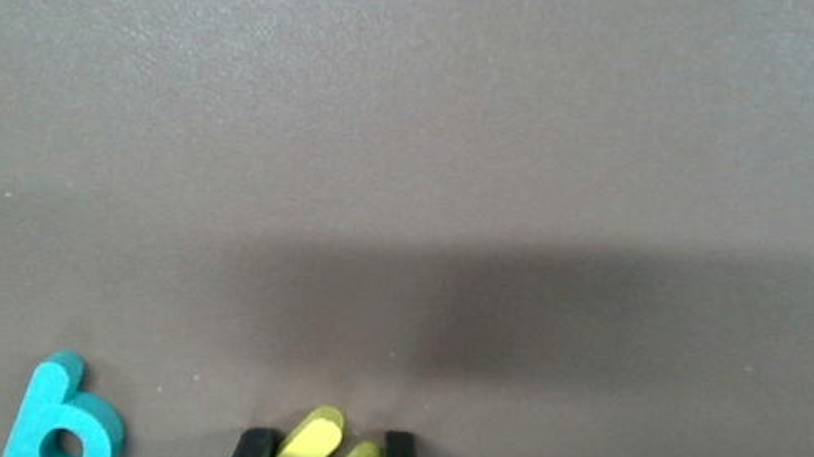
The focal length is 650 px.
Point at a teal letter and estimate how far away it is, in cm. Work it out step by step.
Location: (53, 406)
Opposite edges: (19, 408), (122, 447)
Span in pixels = √((122 - 19)² + (447 - 408)²) = 110 px
True span ≈ 2.5 cm
Distance = focal length × true span / span in pixels = 650 × 2.5 / 110 = 14.8 cm
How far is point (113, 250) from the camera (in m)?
0.152
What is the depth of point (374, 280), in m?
0.151
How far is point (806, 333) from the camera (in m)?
0.150
